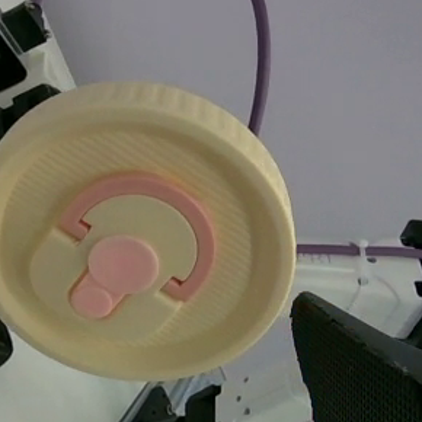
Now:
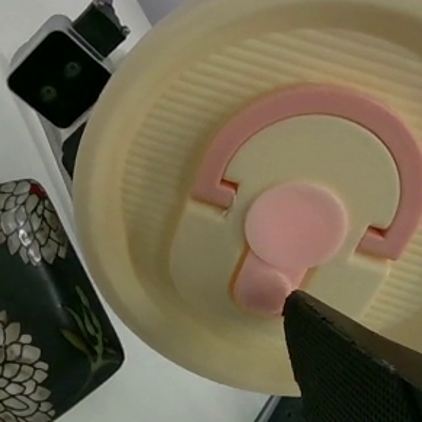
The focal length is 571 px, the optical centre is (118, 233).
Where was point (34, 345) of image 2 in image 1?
out of view
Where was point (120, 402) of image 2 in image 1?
[4, 392]
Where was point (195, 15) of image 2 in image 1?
moved
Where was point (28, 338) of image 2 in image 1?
out of view
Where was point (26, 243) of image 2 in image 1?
out of view
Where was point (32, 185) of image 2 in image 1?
out of view
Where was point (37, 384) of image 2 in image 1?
out of view
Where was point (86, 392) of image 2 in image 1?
out of view
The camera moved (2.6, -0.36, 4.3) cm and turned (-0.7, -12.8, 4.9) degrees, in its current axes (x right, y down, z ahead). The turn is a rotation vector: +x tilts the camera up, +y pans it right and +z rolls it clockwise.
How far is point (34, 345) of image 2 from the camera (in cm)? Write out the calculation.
Same point in image 1: out of view, so can't triangulate
Depth by eye ≈ 47.1 cm
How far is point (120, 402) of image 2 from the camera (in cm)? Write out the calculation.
Same point in image 1: (4, 392)
Lens distortion: small
Without the rotation = (4, 392) rotated by (0.7, 12.8, -4.9) degrees = (146, 386)
Parallax in x = 146 - 120 = 26 px
Pixels from centre = 146 - 118 = 28 px
Depth = (focal length × move right - pixels from centre × move ahead) / parallax = (571 × 2.6 - 28 × 4.3) / 26 = (1484.6 - 120.4) / 26 = 1364.2 / 26 = 52.5 cm
